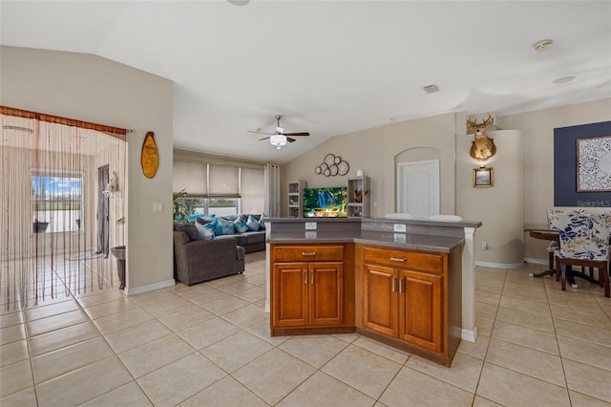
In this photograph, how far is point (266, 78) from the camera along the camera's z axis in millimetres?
3752

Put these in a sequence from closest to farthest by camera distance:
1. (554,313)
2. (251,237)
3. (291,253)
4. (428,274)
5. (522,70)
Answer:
1. (428,274)
2. (291,253)
3. (554,313)
4. (522,70)
5. (251,237)

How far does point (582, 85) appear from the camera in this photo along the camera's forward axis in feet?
12.7

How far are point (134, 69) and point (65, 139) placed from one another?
1.22m

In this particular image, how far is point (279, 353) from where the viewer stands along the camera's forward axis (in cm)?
209

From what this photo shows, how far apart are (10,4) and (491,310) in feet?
18.0

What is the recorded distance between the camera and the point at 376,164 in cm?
640

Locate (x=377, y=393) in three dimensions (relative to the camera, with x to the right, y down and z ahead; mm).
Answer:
(461, 1212, 1654)

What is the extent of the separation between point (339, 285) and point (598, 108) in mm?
5581

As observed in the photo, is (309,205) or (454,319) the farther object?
(309,205)

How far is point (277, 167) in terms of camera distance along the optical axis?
8.16 m

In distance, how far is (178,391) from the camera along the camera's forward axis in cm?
168

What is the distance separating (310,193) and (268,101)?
3.37 m

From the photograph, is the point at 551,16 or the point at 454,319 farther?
the point at 551,16

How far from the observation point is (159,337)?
2334 mm

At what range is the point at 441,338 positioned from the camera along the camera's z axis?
1.89 m

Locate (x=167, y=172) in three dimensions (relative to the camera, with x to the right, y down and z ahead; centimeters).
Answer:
(-198, -44, 371)

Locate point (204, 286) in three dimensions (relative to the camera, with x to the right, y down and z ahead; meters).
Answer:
(-1.45, 1.19, 3.72)

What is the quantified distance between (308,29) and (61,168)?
10.1 ft

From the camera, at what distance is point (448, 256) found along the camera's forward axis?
6.17ft

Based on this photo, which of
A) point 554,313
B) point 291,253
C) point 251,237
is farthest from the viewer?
point 251,237

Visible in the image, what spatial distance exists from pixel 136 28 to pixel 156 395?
3.26m

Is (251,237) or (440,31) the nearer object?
(440,31)
